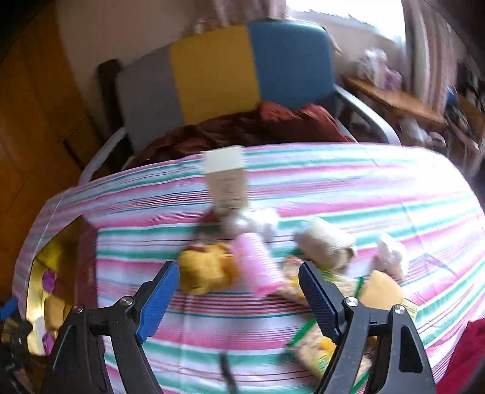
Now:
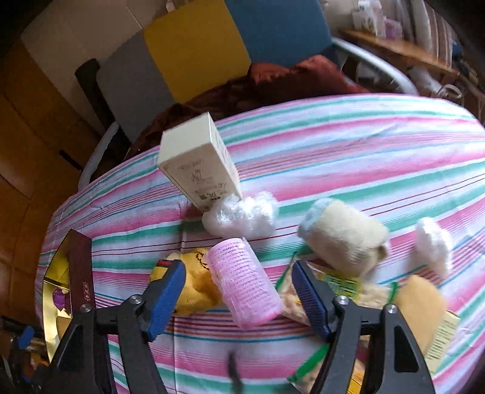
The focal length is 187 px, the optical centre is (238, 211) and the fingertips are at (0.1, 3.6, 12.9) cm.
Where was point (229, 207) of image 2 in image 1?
[244, 215]
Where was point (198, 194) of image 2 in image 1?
[220, 203]
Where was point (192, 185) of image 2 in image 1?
[219, 195]
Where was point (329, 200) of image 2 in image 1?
[316, 220]
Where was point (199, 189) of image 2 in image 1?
[223, 199]
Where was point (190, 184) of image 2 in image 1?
[218, 194]
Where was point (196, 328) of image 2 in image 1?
[206, 307]
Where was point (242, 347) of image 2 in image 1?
[244, 322]
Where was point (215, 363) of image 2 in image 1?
[221, 337]
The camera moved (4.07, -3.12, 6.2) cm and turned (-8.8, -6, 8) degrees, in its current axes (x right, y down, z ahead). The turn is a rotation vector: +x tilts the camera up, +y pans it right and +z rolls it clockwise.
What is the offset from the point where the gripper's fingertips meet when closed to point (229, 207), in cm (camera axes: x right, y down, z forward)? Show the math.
Match in image 1: (244, 215)
Lens distortion: small
With the camera's turn undone = (244, 215) rotated by (8.8, 6, -8) degrees = (262, 184)
Shift in x = 262 - 229 = 33 px
Pixels from centre = 262 - 238 = 24 px
Depth = (focal length * move right - pixels from centre * move ahead) / shift = (187 * 4.07 - 24 * 6.2) / 33 = (761.09 - 148.8) / 33 = 612.29 / 33 = 18.6 cm
Right of the camera = (x - centre x) * depth / focal length = (229 - 238) * 18.6 / 187 = -0.9 cm
Down from the camera = (y - centre y) * depth / focal length = (207 - 211) * 18.6 / 187 = -0.4 cm
Offset = (right, down, depth) - fingertips = (-0.9, -0.4, 18.6) - (0.1, 3.6, 12.9) = (-1.0, -4.0, 5.7) cm
Between the fingers? no
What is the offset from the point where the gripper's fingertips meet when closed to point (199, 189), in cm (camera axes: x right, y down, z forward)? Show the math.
Match in image 1: (223, 199)
Lens distortion: small
With the camera's turn undone = (223, 199) rotated by (8.8, 6, -8) degrees = (239, 171)
Shift in x = 239 - 199 = 40 px
Pixels from centre = 239 - 238 = 1 px
Depth = (focal length * move right - pixels from centre * move ahead) / shift = (187 * 4.07 - 1 * 6.2) / 40 = (761.09 - 6.2) / 40 = 754.89 / 40 = 18.9 cm
Right of the camera = (x - centre x) * depth / focal length = (199 - 238) * 18.9 / 187 = -3.9 cm
Down from the camera = (y - centre y) * depth / focal length = (189 - 211) * 18.9 / 187 = -2.2 cm
Offset = (right, down, depth) - fingertips = (-3.9, -2.2, 18.9) - (0.1, 3.6, 12.9) = (-4.0, -5.8, 6.0) cm
Between the fingers? no
